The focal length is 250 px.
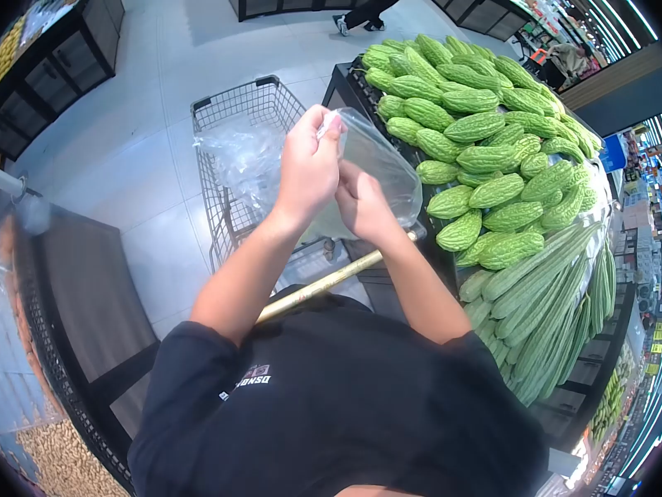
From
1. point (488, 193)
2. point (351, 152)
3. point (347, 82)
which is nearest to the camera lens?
point (351, 152)

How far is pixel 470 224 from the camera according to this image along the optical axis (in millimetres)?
582

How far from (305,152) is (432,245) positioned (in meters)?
0.60

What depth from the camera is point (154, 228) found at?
1.18m

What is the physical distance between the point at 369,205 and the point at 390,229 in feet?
0.13

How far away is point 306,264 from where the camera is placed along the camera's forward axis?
4.537 feet

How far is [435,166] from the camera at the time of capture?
1.860 feet

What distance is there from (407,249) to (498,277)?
422 millimetres

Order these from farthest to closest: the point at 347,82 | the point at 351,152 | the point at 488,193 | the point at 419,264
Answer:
the point at 347,82 → the point at 488,193 → the point at 351,152 → the point at 419,264

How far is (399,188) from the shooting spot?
1.091 feet

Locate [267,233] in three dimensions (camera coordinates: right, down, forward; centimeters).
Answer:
(-6.7, -1.6, 26.3)

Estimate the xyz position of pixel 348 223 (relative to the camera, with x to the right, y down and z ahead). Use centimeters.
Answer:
(2.2, -3.1, 31.9)

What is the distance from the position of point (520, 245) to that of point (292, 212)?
608 millimetres

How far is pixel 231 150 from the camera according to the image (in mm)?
733

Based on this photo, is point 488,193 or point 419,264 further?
point 488,193

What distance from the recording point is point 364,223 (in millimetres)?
308

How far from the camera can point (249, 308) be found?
30.8cm

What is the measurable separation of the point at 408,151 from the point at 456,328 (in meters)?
0.52

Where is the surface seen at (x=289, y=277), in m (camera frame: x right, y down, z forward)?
(-0.224, 0.160, 1.370)

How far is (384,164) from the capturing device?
31.7cm

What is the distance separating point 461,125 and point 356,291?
42.56 inches
